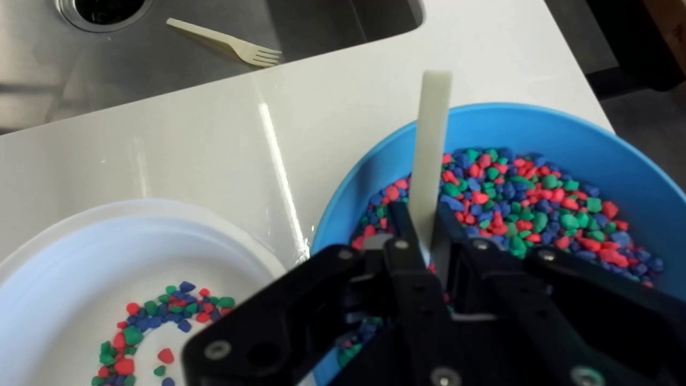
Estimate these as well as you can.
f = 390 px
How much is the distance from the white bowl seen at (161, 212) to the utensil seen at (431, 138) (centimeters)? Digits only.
12.5

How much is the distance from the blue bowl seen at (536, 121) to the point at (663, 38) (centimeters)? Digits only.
26.9

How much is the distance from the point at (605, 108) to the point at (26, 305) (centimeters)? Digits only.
149.4

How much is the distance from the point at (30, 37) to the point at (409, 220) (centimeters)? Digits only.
54.5

